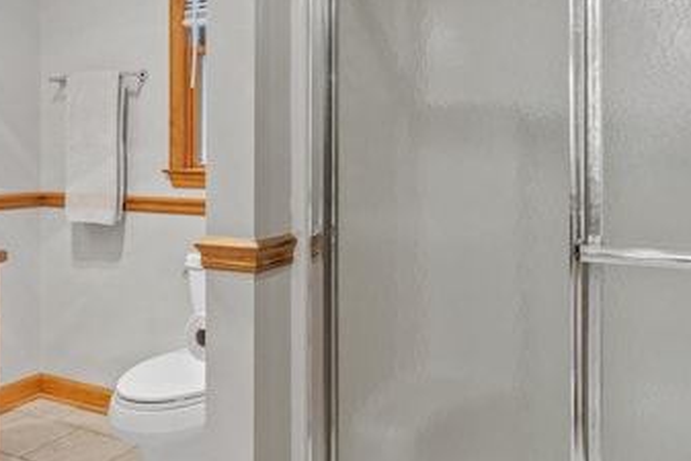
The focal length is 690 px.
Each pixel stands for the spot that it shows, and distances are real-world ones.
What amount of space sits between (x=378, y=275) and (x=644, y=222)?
0.59 meters

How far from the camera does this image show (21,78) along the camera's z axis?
2960 mm

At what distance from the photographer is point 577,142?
4.94 feet

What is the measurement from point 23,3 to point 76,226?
3.45 feet

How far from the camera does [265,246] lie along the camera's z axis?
150 cm

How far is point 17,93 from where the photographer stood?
116 inches

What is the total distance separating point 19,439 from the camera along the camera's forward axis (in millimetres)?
2752

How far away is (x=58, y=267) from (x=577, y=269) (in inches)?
94.3

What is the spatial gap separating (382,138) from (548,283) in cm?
50

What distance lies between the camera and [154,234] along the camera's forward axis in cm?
287

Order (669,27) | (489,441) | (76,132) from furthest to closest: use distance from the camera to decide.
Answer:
(76,132) > (489,441) > (669,27)

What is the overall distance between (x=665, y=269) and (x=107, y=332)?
2.29 m

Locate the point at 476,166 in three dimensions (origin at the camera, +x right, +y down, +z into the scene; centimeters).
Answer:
(30, -15, 165)

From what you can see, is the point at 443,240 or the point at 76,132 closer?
the point at 443,240

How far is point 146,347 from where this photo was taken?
2933mm

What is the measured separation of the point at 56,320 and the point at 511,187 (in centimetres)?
234

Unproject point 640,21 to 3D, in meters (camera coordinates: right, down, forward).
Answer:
(0.60, -0.43, 1.46)

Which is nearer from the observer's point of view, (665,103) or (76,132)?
(665,103)

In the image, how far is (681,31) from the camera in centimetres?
144

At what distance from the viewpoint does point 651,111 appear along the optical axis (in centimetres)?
149

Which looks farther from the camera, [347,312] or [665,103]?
[347,312]

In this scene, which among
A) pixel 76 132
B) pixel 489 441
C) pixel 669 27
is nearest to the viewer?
pixel 669 27

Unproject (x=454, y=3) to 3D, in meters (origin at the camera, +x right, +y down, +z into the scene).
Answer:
(0.25, -0.54, 1.64)
